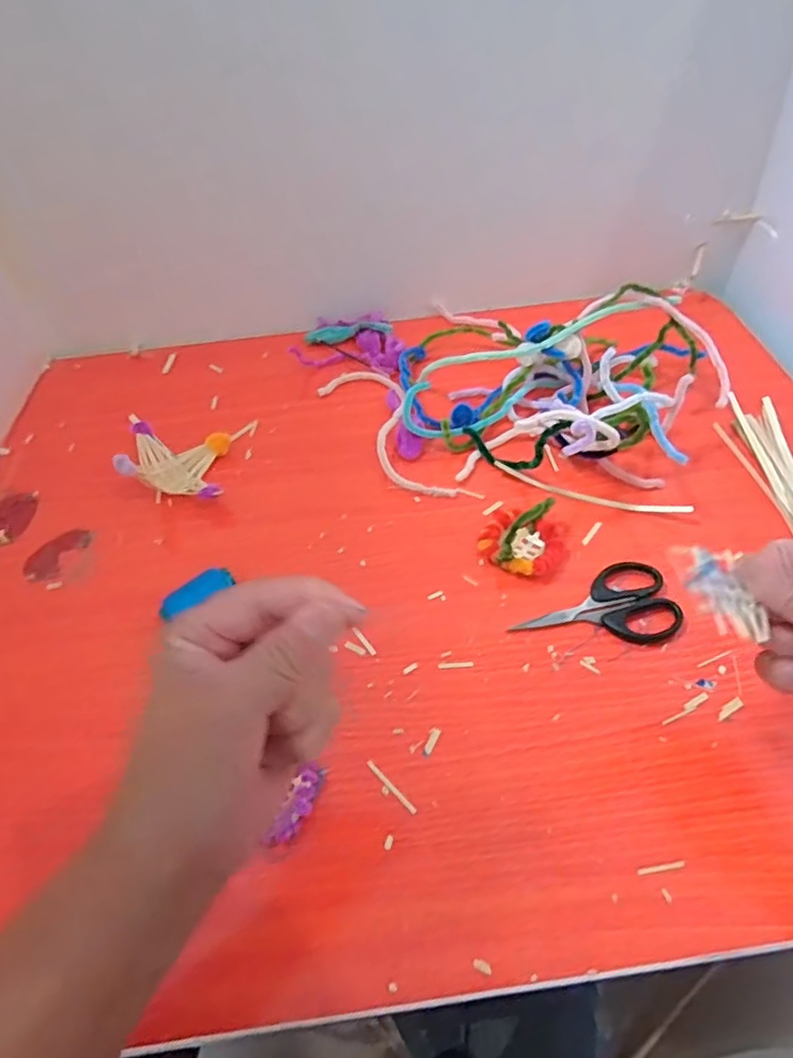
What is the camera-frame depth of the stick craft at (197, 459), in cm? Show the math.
Edges: (128, 419), (256, 426)
Real size across the line of sight ≈ 11.2 cm
Size in pixels = √((256 − 128)² + (426 − 419)²) = 128 px
Focal length ≈ 610 px
Depth = focal length × real size / size in pixels = 610 × 11.2 / 128 = 53.4 cm
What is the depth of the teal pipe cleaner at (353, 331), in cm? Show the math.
Edges: (304, 339), (392, 327)
Real size across the line of sight ≈ 9.4 cm
Size in pixels = √((392 − 304)² + (339 − 327)²) = 89 px
Depth = focal length × real size / size in pixels = 610 × 9.4 / 89 = 64.4 cm
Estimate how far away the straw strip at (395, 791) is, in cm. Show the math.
Edges: (366, 762), (415, 814)
Real size across the line of sight ≈ 4.2 cm
Size in pixels = √((415 − 366)² + (814 − 762)²) = 71 px
Depth = focal length × real size / size in pixels = 610 × 4.2 / 71 = 36.1 cm
